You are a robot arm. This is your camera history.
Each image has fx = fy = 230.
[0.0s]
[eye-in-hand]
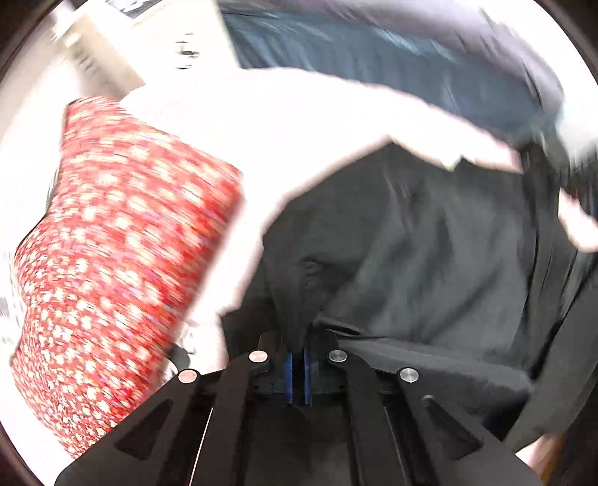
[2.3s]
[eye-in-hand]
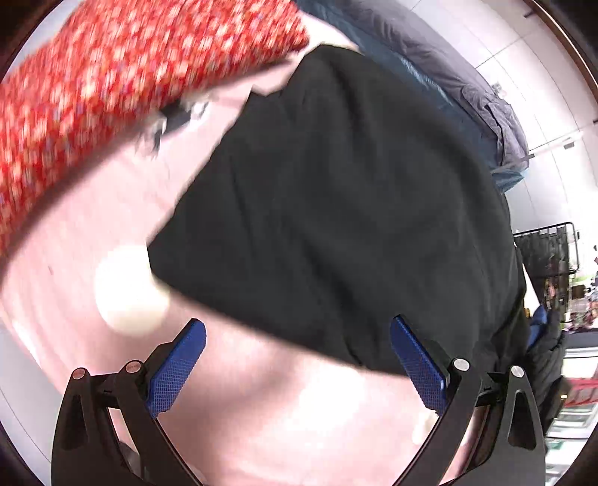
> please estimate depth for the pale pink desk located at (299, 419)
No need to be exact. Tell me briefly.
Looks like 16 centimetres.
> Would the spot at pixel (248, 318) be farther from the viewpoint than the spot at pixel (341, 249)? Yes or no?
no
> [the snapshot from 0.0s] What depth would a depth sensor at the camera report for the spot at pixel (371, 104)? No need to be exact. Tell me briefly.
24 centimetres from the camera.
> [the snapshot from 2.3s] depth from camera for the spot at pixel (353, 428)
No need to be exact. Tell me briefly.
Maybe 17 centimetres.
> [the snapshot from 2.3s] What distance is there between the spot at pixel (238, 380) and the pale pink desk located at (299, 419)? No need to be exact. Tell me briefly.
Estimated: 6 centimetres.
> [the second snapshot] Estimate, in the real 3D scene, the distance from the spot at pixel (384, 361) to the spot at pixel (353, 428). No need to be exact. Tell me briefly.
Somewhere around 8 centimetres.
